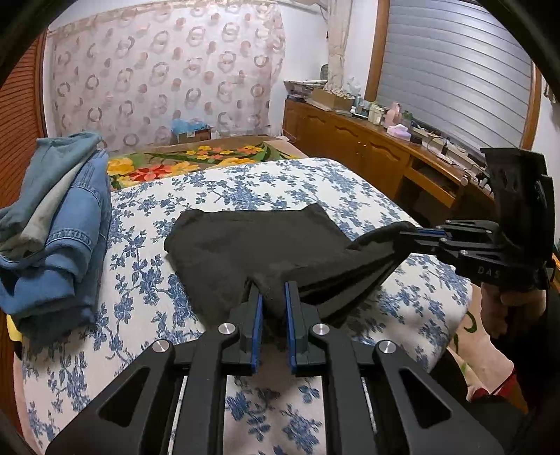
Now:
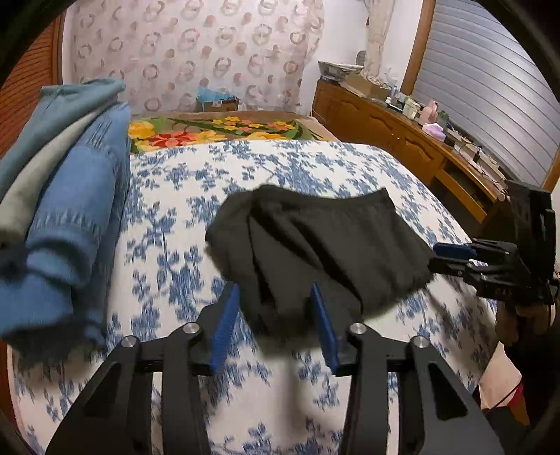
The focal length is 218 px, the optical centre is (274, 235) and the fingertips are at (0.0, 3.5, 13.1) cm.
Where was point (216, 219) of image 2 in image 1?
[171, 234]
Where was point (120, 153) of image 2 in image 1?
[102, 191]
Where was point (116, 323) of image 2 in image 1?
[104, 310]
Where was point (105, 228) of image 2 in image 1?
[96, 242]
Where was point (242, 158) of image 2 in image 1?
[197, 186]
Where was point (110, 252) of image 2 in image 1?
[99, 260]
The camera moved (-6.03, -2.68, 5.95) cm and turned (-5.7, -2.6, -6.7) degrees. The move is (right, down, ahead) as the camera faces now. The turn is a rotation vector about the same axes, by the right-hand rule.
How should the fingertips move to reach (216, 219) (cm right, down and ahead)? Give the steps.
Same point in image 1: (171, 234)
Lens distortion: too large to triangulate
Depth by eye ≈ 18.8 cm
Right of the camera ≈ -5.2 cm
Down from the camera ≈ -1.5 cm
Offset = (right, down, depth) - fingertips = (-5.2, -1.5, 18.8) - (0.0, 3.5, 13.1) = (-5.2, -5.0, 5.7) cm
If I closed now, would that point be between the fingertips? no
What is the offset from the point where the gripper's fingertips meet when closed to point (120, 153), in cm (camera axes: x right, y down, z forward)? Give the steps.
Same point in image 1: (102, 191)
Lens distortion: too large to triangulate
Depth by eye ≈ 14.8 cm
Right of the camera ≈ -13.9 cm
Down from the camera ≈ -7.5 cm
Offset = (right, down, depth) - fingertips = (-13.9, -7.5, 14.8) - (0.0, 3.5, 13.1) = (-13.9, -11.0, 1.7) cm
If I closed now, would that point be between the fingertips? no
